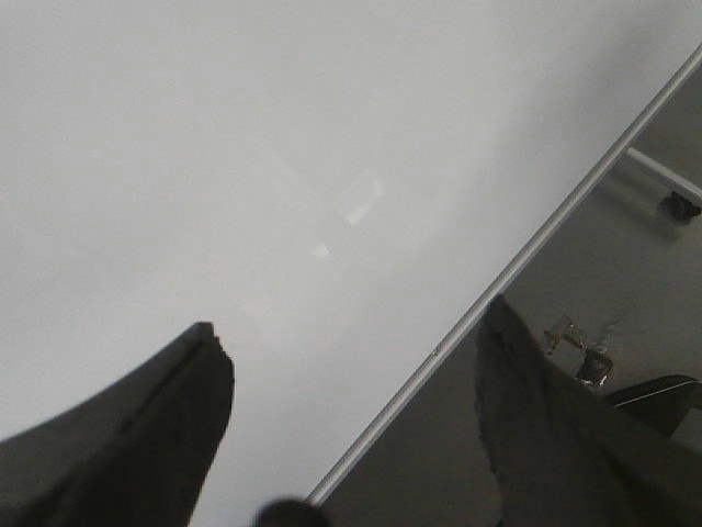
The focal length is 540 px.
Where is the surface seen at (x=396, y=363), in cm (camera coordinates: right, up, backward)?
(3.6, -10.0, -43.1)

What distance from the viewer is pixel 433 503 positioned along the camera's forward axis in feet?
3.44

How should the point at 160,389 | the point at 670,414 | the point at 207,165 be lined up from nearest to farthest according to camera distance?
the point at 160,389 → the point at 207,165 → the point at 670,414

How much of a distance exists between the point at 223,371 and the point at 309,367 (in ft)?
0.90

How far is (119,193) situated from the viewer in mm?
275

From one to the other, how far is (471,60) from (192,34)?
19.0 centimetres

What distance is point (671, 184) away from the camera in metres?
1.19

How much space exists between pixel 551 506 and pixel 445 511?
42.48 inches

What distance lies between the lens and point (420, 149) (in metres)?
0.37

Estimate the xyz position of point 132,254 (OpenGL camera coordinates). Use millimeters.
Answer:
(-117, -8, -288)

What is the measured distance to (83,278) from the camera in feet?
0.92

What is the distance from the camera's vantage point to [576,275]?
1.17m

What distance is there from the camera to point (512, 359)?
0.10 m

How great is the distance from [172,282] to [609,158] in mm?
395

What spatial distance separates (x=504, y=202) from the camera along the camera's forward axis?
43.7 centimetres

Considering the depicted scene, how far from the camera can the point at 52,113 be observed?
0.25 meters

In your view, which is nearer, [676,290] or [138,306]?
[138,306]

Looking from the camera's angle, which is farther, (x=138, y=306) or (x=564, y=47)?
(x=564, y=47)

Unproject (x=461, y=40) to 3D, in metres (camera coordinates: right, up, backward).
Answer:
(0.073, 0.132, -0.359)

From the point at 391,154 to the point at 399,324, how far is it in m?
0.14

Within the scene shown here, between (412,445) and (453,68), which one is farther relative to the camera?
(412,445)

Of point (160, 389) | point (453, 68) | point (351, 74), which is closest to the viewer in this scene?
point (160, 389)

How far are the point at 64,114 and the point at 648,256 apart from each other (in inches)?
47.16
